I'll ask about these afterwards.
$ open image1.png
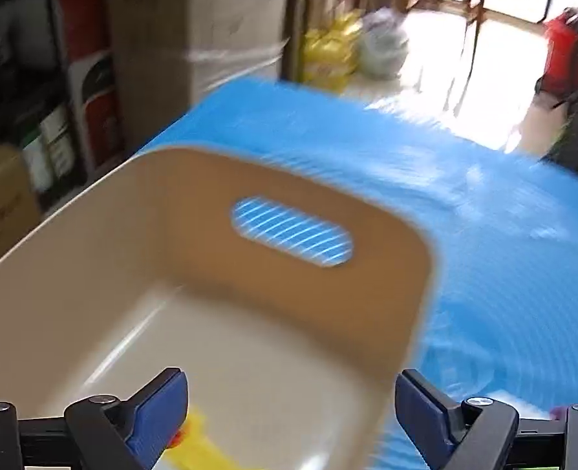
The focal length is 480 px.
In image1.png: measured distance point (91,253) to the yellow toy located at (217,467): 15 cm
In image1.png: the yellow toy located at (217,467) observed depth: 24 cm
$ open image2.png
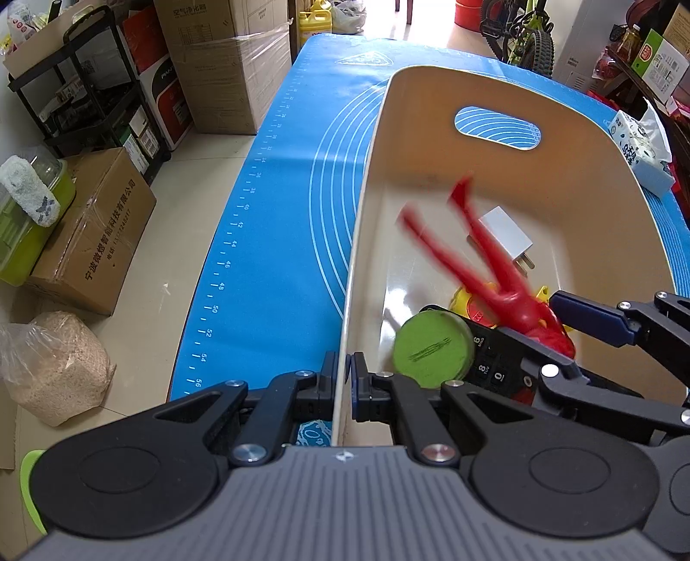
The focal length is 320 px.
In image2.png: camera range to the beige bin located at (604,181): 20 cm
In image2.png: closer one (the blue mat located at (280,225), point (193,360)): point (193,360)
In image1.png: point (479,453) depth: 7 cm
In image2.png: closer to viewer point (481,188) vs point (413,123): point (413,123)
